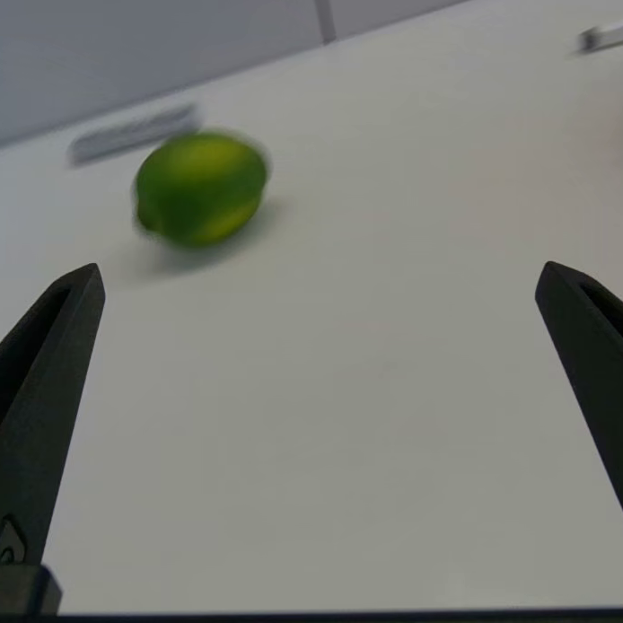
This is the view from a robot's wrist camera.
Q: Ignore everything else; how wide is the lime at column 201, row 177? (in meters)
A: 0.075 metres
Q: Identify whichever of the lime at column 201, row 177 and the marker at column 601, row 40 lies farther from the camera.
A: The marker
